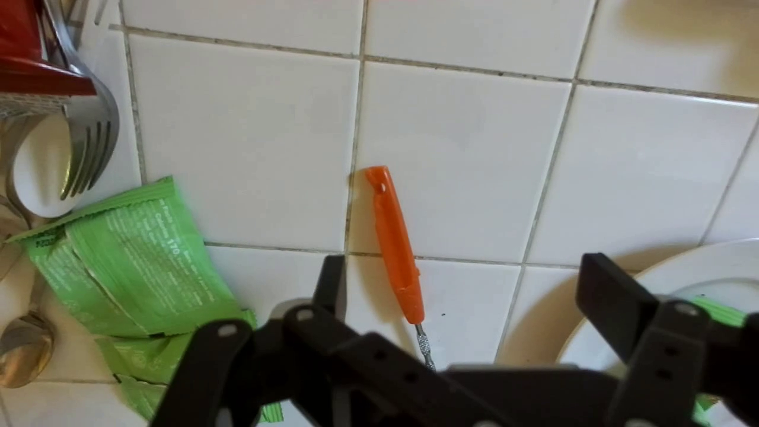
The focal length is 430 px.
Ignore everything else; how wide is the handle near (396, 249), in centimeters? 1.8
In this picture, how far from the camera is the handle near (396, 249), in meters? 0.249
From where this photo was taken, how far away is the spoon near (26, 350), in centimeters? 27.4
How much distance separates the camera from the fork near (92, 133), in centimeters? 21.3
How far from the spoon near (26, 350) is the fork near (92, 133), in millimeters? 161
